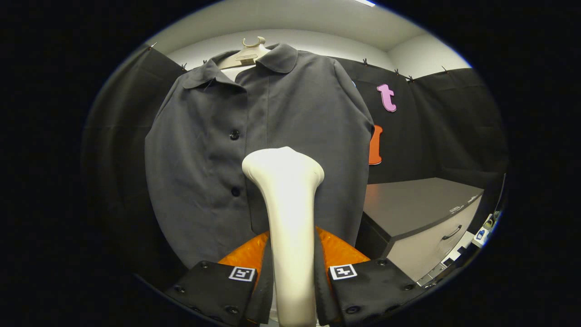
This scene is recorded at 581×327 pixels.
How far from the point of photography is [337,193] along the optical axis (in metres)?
0.23

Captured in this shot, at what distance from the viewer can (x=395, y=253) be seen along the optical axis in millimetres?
163

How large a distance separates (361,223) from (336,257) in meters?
0.20

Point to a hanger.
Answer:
(247, 53)

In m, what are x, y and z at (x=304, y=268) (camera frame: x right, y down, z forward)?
(0.007, 0.084, 0.087)

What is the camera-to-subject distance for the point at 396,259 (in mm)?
167

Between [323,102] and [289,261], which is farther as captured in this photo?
[323,102]

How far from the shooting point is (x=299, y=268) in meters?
0.09

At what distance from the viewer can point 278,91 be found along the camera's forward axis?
22.4 cm

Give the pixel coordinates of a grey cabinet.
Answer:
(422,213)

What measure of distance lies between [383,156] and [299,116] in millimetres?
1010

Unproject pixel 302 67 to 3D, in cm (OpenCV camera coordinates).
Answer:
(1.5, -23.4, 23.2)

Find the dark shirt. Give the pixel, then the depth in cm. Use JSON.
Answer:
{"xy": [254, 146], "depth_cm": 22.2}

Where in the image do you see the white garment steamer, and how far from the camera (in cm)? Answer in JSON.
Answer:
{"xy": [287, 213], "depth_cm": 11.8}

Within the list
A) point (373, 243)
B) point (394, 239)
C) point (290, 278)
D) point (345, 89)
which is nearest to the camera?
point (290, 278)

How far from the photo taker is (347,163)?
0.22 meters

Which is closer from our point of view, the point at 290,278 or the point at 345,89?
the point at 290,278

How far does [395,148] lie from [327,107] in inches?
41.75

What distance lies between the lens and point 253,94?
8.70 inches

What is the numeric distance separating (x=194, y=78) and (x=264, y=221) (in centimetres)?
36.1

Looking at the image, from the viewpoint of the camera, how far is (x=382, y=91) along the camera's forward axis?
920 mm
